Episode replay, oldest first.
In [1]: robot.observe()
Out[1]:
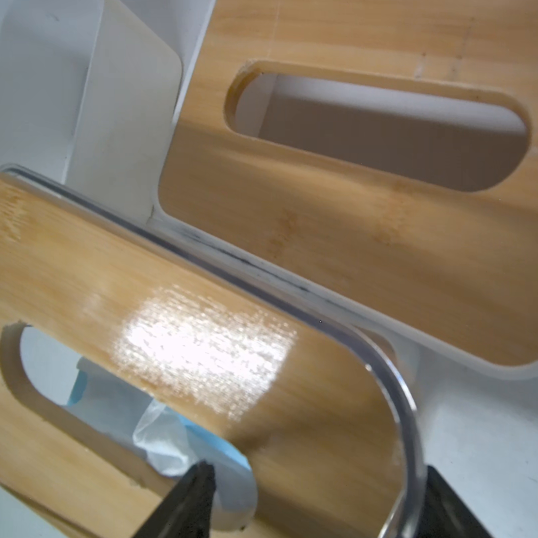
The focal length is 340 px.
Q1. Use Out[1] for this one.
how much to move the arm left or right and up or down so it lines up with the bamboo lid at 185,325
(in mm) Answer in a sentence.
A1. Adjust 34 mm left and 37 mm up.

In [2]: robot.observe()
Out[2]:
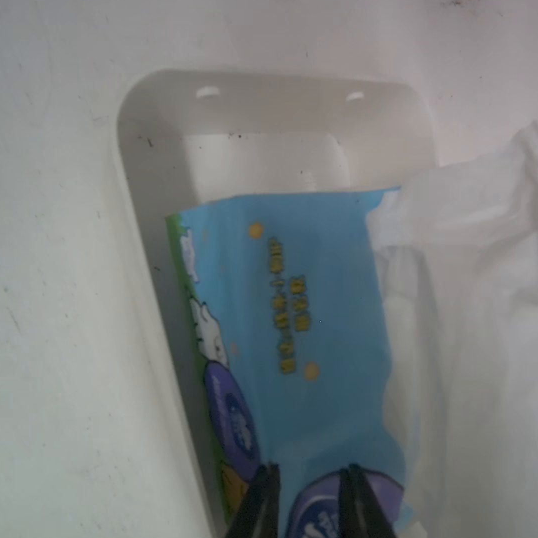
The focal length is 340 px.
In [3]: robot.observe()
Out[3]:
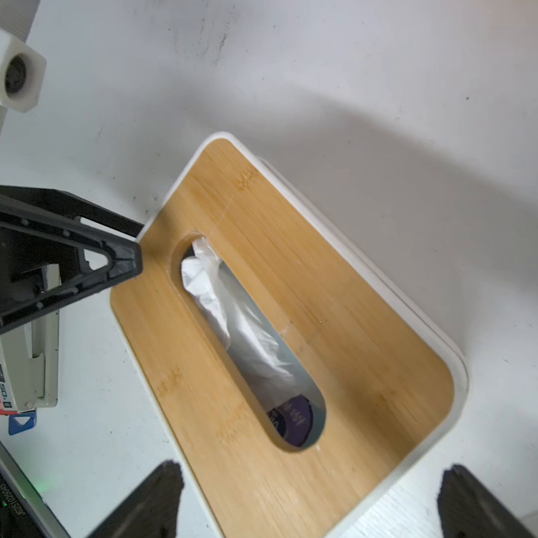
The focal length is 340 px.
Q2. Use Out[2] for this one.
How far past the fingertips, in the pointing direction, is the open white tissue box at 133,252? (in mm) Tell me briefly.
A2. 65 mm in the pointing direction.

